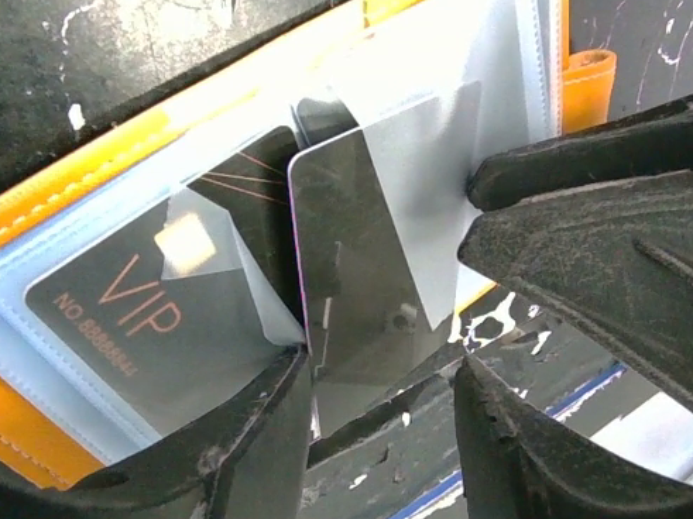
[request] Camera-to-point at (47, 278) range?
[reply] 10.5 centimeters
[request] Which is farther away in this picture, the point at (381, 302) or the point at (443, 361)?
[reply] the point at (443, 361)
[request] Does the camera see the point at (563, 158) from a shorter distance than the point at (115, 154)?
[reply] no
